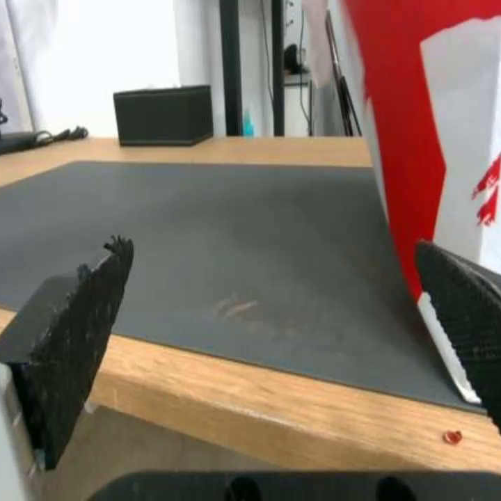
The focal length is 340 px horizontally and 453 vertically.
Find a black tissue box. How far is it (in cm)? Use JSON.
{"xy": [168, 117], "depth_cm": 76.9}
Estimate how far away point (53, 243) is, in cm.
36.8
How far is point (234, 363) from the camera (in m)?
0.211
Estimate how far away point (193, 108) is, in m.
0.772
